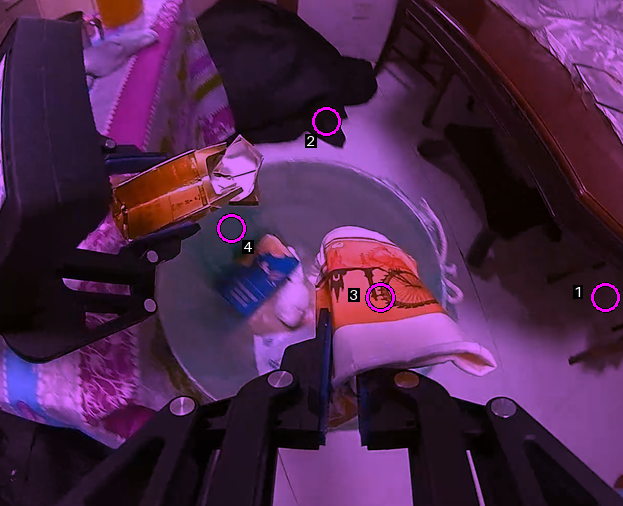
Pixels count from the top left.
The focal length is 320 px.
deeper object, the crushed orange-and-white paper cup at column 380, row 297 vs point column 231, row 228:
point column 231, row 228
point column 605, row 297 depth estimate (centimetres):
105
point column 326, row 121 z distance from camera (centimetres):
129
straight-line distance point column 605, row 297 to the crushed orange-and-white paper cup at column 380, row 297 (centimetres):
170
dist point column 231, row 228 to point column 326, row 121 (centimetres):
109
